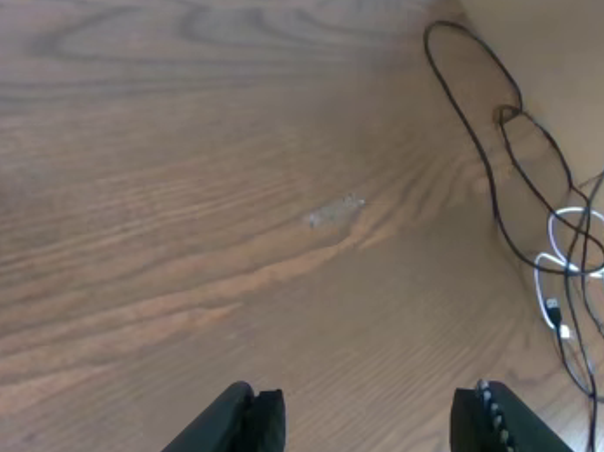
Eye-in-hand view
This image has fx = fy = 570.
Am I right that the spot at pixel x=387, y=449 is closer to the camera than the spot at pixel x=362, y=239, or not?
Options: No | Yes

Yes

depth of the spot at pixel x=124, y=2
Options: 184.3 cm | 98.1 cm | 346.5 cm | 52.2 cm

52.2 cm

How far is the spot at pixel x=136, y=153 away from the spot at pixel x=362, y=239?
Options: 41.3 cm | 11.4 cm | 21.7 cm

21.7 cm

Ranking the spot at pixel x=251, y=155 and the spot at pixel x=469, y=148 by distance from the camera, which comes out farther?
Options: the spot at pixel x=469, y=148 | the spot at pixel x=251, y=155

the spot at pixel x=469, y=148

